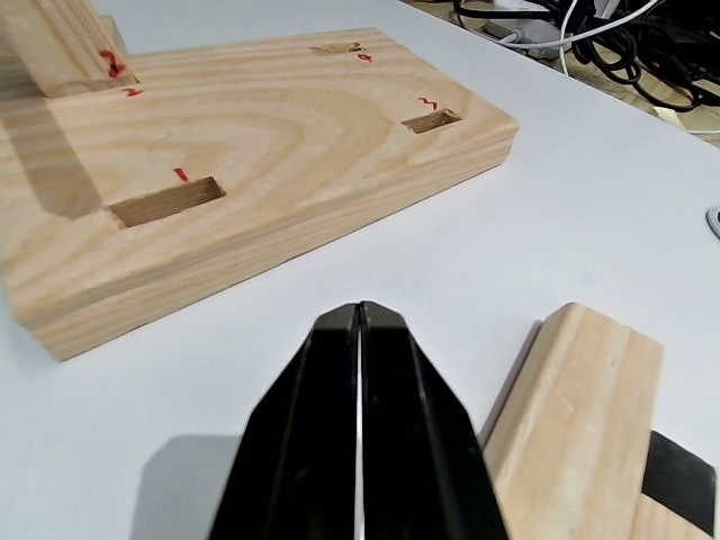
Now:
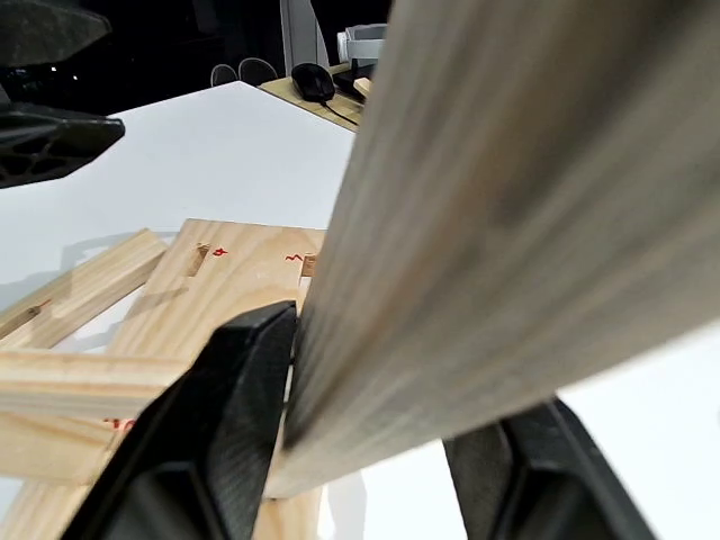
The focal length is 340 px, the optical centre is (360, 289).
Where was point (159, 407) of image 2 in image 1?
on the gripper
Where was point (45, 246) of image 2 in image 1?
out of view
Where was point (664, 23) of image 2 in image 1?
out of view
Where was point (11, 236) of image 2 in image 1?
out of view
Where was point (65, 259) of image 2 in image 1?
out of view
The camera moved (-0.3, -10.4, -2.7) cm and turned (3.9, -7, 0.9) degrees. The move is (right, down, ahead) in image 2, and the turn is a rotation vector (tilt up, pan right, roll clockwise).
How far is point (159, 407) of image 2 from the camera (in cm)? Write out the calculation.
Match in image 1: it moves with the camera, so can't triangulate
Depth ~ 6.0 cm
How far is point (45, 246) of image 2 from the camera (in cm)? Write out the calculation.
Match in image 1: out of view, so can't triangulate
Depth ~ 26.9 cm
